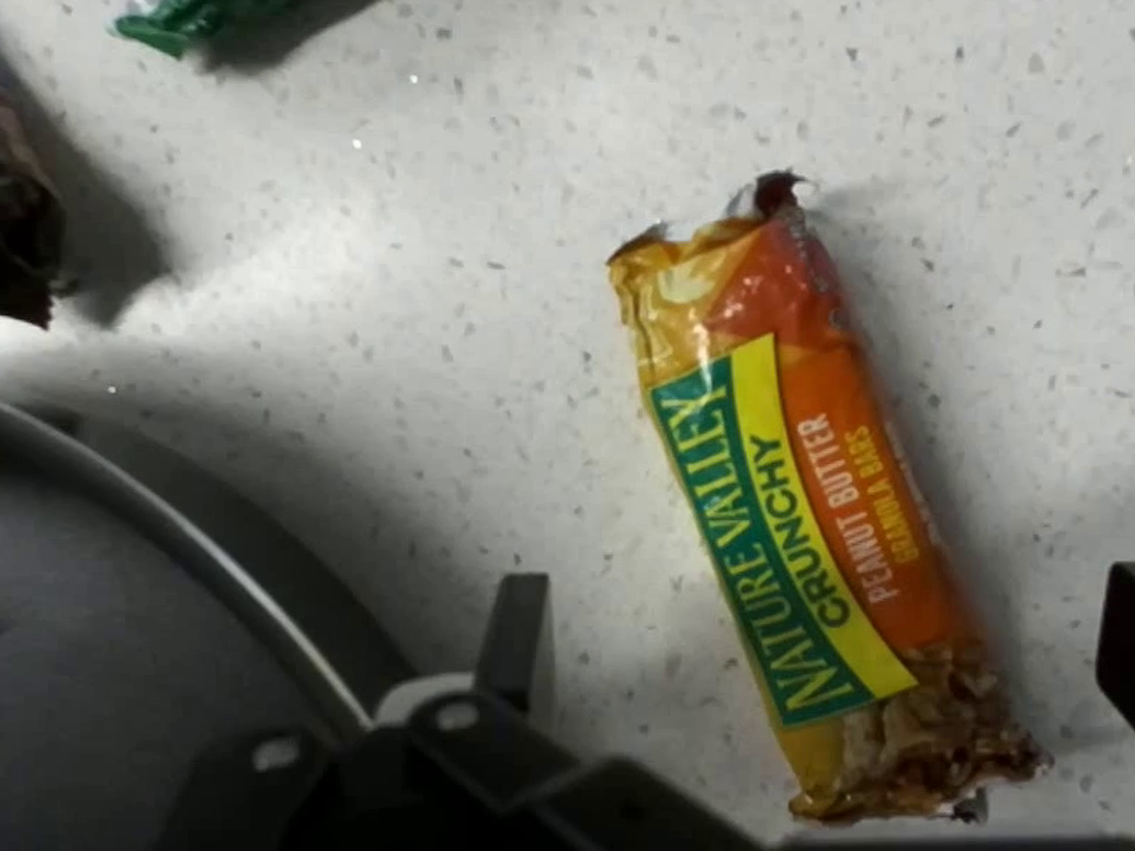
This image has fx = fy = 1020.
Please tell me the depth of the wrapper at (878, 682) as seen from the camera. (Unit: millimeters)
179 mm.
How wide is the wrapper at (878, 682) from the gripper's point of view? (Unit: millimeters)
It measures about 37 mm.
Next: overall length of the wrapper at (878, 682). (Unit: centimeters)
Looks like 11.1 cm.
